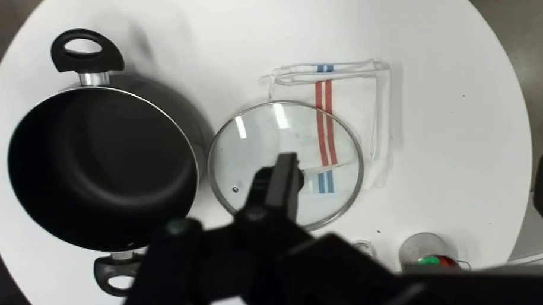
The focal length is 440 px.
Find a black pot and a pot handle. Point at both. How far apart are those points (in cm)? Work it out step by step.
Black pot: at (107, 159), depth ≈ 68.3 cm
Pot handle: at (96, 63), depth ≈ 53.9 cm
Difference across the image ≈ 14.6 cm
Depth difference = 68.3 − 53.9 = 14.4 cm
Total distance = √(difference across the image² + depth difference²) = √(14.6² + 14.4²) = 20.5 cm
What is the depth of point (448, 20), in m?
0.666
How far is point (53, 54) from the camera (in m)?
0.527
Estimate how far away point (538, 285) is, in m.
0.093
